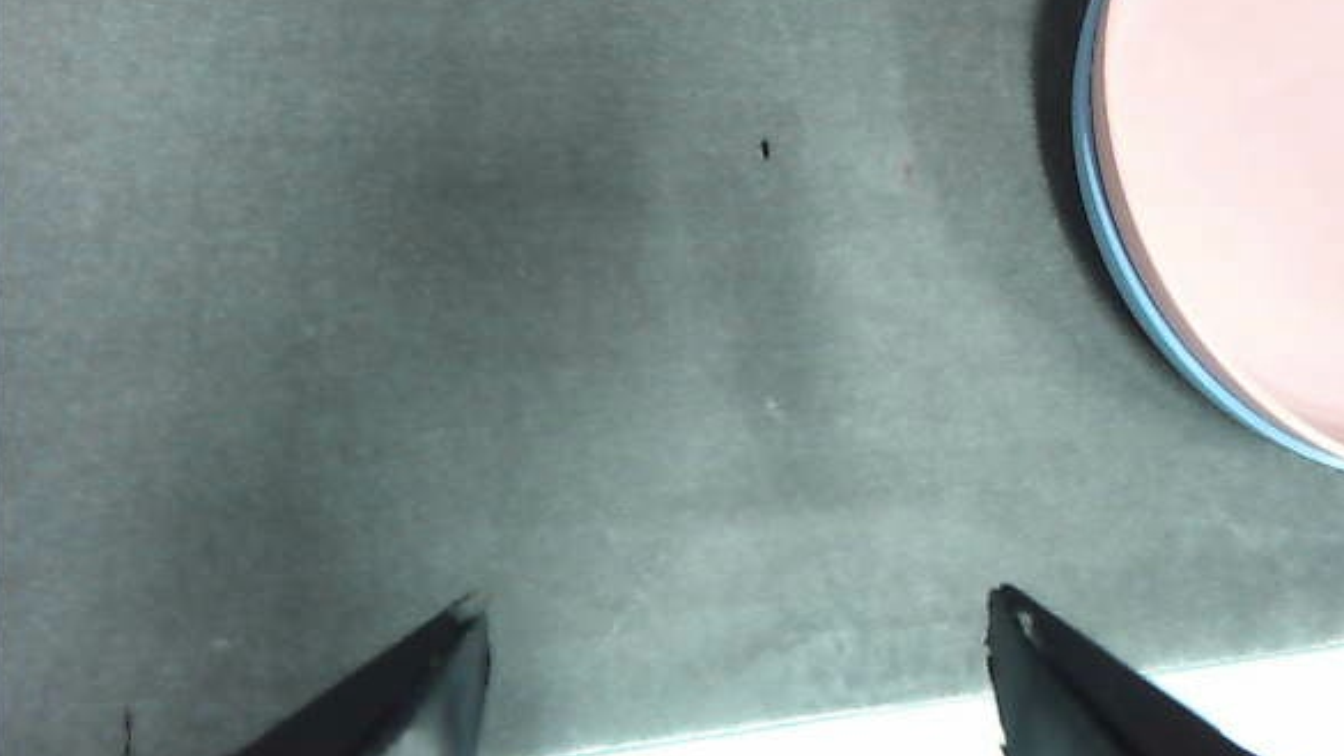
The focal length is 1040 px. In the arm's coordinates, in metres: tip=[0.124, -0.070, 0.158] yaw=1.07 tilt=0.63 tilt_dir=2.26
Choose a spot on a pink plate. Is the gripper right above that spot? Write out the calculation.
Pink plate: pixel (1299, 118)
Where the gripper would land: (596, 619)
Error right in the image ≈ 0.216 m
Error up in the image ≈ 0.153 m
Image right, in the arm's axes = (cos(yaw), sin(yaw)) = (cos(1.07), sin(1.07)) = (0.480, 0.877)
Image up, in the arm's axes = (-sin(yaw), cos(yaw)) = (-0.877, 0.480)
Move = error right × image right + error up × image up = 0.216 × (0.480, 0.877) + 0.153 × (-0.877, 0.480) = (-0.031, 0.263) m
New position = tip + move = (0.124, -0.070) + (-0.031, 0.263) = (0.093, 0.193) m
Distance to move = √((-0.031)² + 0.263²) = 0.265 m
Lined up (within 0.02 m)? 0.265 ≥ 0.02, so no
